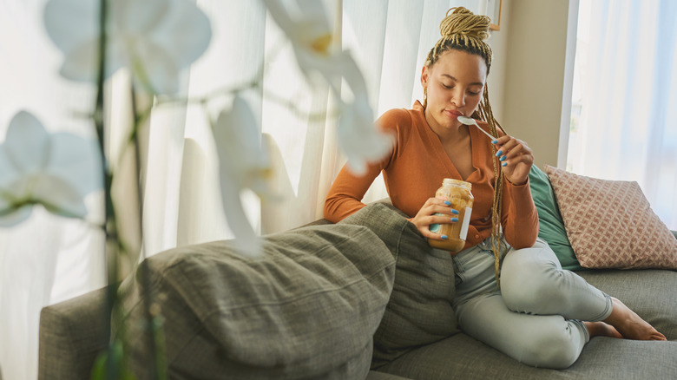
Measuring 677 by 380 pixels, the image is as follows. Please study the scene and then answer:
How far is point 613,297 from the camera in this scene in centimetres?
182

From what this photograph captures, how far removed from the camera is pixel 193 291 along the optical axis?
2.58 ft

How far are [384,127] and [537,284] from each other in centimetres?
59

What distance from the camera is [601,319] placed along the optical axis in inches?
58.4

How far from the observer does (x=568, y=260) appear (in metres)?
2.16

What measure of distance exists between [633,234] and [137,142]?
2300 mm

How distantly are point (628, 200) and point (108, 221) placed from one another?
2.44 metres

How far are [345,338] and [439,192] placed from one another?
1.65ft

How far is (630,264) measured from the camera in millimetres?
2131

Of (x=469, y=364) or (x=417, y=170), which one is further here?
(x=417, y=170)

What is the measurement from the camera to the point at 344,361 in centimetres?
94

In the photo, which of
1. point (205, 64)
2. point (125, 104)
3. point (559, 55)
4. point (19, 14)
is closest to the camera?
point (19, 14)

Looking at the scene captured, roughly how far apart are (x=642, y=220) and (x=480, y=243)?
103cm

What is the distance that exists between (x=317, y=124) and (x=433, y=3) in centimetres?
92

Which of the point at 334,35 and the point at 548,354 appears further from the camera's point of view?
the point at 548,354

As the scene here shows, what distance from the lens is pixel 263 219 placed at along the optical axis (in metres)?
1.51

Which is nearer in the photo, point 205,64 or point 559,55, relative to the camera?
point 205,64

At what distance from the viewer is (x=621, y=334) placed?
5.15 ft

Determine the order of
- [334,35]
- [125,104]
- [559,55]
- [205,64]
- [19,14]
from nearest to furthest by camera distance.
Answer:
[334,35] < [19,14] < [125,104] < [205,64] < [559,55]

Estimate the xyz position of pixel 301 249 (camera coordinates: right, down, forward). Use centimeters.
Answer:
(-7, 11, 107)

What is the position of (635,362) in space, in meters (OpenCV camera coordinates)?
(0.67, 0.39, 1.26)

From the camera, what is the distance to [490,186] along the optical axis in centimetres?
165

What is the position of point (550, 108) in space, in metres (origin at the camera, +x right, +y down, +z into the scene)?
(1.25, -0.48, 3.28)
